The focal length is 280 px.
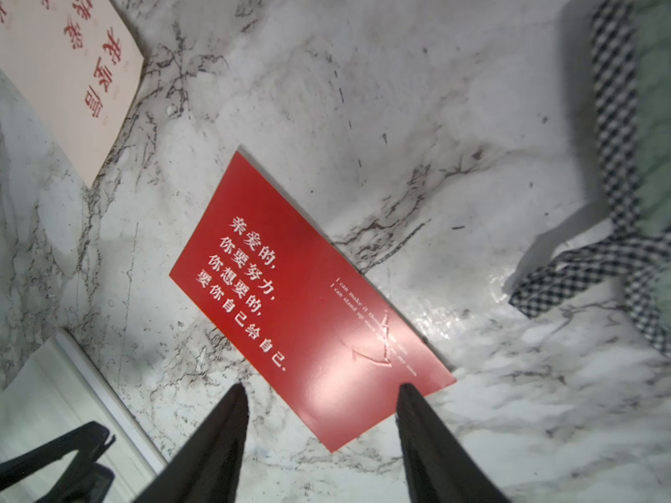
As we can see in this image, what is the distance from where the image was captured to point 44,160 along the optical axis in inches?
7.30

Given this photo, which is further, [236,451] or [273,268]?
[273,268]

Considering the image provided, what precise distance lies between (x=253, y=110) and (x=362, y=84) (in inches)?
2.06

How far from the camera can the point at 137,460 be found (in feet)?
0.813

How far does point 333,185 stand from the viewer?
128mm

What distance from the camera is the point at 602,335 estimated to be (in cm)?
11.3

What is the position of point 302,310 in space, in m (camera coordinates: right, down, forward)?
(-0.018, 0.030, 0.153)

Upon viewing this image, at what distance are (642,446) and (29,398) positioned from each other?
1.484ft

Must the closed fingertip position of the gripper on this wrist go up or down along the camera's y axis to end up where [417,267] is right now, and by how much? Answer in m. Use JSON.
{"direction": "up", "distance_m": 0.042}

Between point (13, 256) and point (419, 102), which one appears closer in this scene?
point (419, 102)

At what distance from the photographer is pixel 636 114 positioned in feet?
0.285

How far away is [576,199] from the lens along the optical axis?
10.3cm

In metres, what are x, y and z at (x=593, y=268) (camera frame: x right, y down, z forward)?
(0.087, 0.005, 0.099)

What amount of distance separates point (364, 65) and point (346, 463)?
0.656 ft

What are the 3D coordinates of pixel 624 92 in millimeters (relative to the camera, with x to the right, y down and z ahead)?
(86, -44, 86)

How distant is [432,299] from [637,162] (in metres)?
0.078

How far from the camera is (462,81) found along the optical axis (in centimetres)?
10.2

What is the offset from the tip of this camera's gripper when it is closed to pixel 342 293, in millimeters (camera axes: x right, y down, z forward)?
(7, -29, 46)

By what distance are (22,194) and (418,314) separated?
296mm

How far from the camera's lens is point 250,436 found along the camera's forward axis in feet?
0.648

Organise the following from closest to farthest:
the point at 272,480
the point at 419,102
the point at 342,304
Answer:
the point at 419,102 → the point at 342,304 → the point at 272,480

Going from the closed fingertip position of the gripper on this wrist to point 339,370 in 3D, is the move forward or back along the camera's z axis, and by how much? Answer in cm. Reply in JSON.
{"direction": "forward", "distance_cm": 6.1}

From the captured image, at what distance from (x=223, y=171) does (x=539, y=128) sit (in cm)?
13.7

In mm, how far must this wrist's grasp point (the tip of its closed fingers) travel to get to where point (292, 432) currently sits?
108

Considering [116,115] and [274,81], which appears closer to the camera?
[274,81]

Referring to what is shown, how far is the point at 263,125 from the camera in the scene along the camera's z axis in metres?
0.129

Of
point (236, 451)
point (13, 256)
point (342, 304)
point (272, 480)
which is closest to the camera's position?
point (236, 451)
